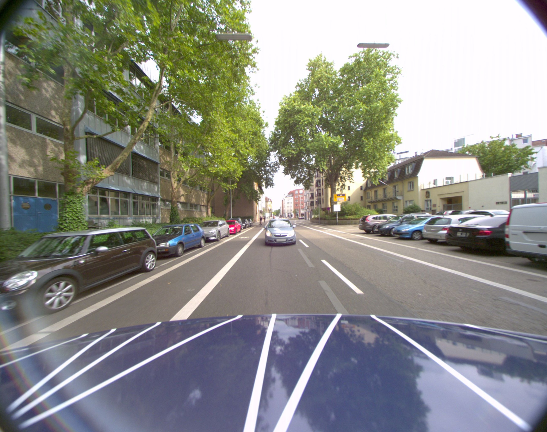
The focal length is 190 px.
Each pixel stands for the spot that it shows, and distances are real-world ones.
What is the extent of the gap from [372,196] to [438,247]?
40.2m

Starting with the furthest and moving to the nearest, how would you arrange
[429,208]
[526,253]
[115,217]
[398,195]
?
[398,195]
[429,208]
[115,217]
[526,253]

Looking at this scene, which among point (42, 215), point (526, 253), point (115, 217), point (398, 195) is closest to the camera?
point (526, 253)

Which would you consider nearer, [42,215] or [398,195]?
[42,215]

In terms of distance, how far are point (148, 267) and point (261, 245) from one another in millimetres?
6353

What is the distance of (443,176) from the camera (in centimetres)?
3110

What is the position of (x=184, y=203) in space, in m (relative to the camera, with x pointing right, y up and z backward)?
(-14.17, 2.35, -30.10)

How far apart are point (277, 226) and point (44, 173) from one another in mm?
14264

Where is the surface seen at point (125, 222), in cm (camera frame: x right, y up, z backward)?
(-1299, -35, -1676)

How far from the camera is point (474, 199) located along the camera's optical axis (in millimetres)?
23071

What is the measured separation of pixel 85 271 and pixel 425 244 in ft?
45.2

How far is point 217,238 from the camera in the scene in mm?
13141

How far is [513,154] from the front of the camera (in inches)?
1251

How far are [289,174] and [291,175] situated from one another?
1103mm

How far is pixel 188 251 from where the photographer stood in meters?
9.12

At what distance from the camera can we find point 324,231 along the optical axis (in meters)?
19.9

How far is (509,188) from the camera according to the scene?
1970 centimetres

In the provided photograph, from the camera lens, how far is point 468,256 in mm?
7526

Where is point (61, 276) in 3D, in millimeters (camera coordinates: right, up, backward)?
(-3975, -1091, -3590)

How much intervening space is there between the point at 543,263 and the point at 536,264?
149mm

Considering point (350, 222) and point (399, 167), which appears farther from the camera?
point (399, 167)

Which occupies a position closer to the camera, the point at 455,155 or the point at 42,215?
the point at 42,215

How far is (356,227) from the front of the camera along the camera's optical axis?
24.7 meters
